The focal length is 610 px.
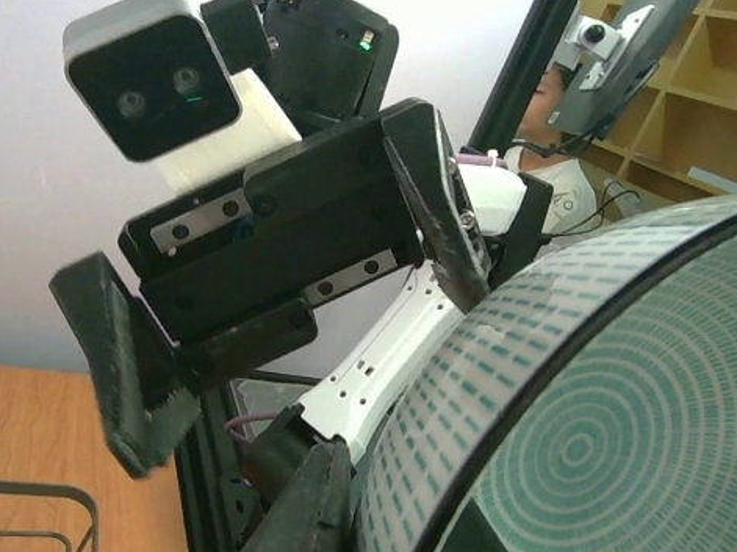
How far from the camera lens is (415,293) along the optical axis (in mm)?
555

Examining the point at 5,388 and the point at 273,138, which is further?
the point at 5,388

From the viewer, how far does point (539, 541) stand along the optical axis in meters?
0.128

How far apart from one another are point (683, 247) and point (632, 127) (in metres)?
4.275

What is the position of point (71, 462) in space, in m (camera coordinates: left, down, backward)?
(0.286, 0.179, -0.589)

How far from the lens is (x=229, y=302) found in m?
0.228

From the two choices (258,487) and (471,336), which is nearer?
(471,336)

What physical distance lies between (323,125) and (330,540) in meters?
0.228

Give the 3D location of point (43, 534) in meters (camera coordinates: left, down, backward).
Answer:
(0.236, 0.187, -0.445)

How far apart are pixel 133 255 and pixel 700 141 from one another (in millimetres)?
3978

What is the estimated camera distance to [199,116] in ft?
0.628

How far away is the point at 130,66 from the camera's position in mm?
174

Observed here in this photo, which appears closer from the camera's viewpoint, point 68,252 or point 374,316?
point 68,252

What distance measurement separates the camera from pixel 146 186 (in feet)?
2.248

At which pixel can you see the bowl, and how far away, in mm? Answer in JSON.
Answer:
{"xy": [654, 429], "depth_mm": 127}

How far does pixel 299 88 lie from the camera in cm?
27.1

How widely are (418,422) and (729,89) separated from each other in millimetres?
4088

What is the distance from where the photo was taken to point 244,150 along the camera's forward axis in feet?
0.713
